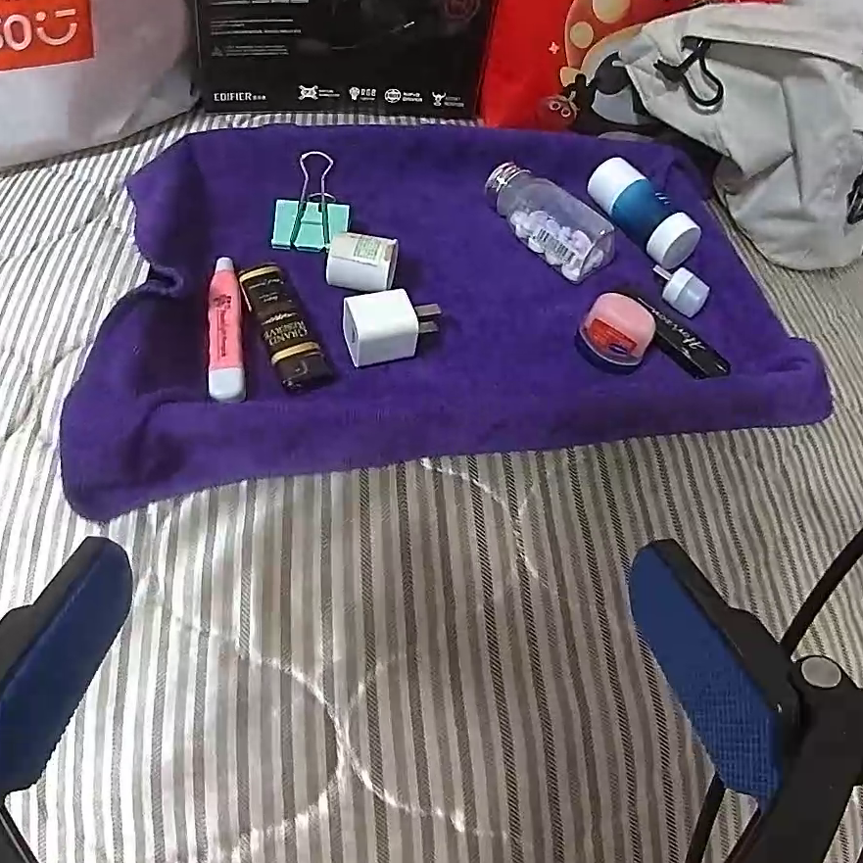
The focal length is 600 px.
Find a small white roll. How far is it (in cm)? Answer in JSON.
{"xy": [361, 263], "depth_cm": 29.2}
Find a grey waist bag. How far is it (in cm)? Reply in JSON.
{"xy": [801, 132], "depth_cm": 29.9}
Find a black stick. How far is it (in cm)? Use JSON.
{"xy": [685, 345], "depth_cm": 29.5}
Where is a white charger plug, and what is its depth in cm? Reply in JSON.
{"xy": [382, 329], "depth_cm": 26.8}
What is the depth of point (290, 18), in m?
0.367
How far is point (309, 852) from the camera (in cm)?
16.0
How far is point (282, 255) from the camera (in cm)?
32.6
